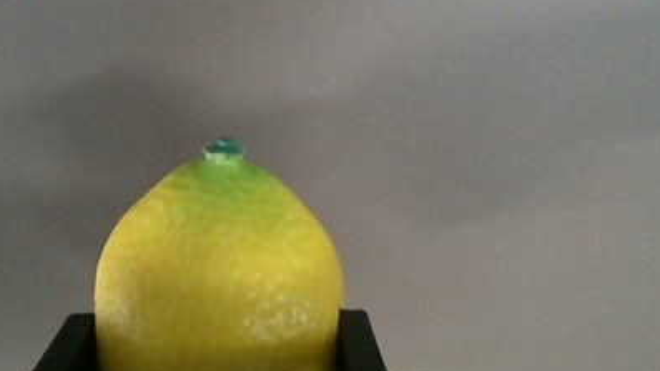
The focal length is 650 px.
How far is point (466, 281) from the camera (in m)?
0.291
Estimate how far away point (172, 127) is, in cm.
26.7
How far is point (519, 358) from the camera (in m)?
0.309
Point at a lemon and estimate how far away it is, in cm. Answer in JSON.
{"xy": [220, 286], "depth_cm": 13.4}
